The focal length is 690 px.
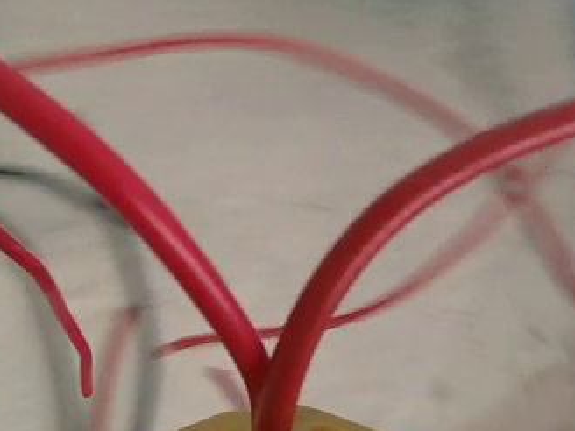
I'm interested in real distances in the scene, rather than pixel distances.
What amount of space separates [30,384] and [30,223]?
0.180 ft

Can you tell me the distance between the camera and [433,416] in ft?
1.29

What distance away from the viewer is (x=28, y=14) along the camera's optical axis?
0.805 feet

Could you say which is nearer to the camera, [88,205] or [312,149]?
[88,205]

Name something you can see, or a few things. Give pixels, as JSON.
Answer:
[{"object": "red cable", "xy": [405, 204]}]

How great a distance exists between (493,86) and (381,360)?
246 mm

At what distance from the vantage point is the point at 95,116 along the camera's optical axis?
0.852 ft

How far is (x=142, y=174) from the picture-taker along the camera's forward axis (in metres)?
0.27

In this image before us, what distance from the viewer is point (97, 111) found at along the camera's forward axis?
26.1 centimetres

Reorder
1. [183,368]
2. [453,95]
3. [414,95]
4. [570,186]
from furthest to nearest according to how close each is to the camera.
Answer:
1. [570,186]
2. [453,95]
3. [414,95]
4. [183,368]

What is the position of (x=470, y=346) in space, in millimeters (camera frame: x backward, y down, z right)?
(-432, 81, 113)

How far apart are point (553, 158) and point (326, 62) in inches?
11.04

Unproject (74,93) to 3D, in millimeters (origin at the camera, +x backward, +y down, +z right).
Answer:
(-255, -46, -81)

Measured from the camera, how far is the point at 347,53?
0.38m

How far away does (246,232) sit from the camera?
1.013ft

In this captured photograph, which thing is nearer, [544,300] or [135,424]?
[135,424]

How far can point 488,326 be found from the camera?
0.45m

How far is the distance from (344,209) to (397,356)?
8.6cm
